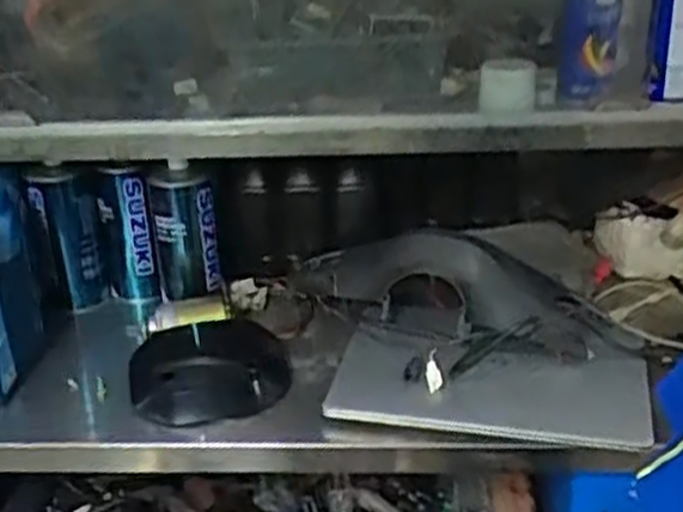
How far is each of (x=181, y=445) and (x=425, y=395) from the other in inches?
10.24

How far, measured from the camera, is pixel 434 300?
1.05 meters

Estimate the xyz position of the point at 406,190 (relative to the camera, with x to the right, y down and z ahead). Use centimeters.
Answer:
(8.6, -8.7, 121.7)

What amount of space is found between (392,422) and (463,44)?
0.47 meters

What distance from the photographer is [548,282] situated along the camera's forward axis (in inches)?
42.00

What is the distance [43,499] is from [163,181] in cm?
51.2

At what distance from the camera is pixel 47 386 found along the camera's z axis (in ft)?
3.34

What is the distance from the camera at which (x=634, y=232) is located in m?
1.18

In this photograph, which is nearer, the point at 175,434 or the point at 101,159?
the point at 175,434

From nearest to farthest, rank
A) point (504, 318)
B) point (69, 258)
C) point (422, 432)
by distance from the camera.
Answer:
1. point (422, 432)
2. point (504, 318)
3. point (69, 258)

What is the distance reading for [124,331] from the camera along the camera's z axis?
1100 millimetres

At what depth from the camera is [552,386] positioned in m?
0.94

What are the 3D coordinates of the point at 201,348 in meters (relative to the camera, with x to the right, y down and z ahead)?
(-0.166, 0.110, 1.076)

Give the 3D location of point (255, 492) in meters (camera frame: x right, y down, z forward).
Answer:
(-0.116, 0.318, 1.223)

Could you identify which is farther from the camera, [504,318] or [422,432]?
[504,318]

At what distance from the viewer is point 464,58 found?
1.09 m

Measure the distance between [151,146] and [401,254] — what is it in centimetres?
31.7

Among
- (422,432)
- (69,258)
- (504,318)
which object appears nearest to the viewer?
(422,432)

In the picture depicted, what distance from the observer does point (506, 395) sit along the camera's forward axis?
93.1 cm

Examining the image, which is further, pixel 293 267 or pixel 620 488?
pixel 293 267

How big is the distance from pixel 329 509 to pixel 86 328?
1.270ft

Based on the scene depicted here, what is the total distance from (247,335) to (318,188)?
20.2cm

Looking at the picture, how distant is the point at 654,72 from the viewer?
3.275ft
